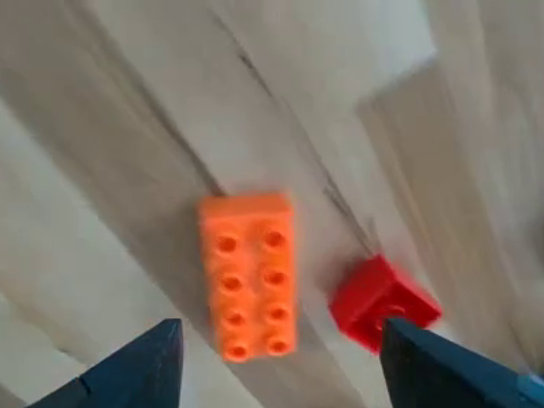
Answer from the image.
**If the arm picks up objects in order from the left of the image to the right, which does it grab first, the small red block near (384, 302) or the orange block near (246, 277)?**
The orange block.

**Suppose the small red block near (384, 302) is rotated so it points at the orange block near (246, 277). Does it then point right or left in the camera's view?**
Left.

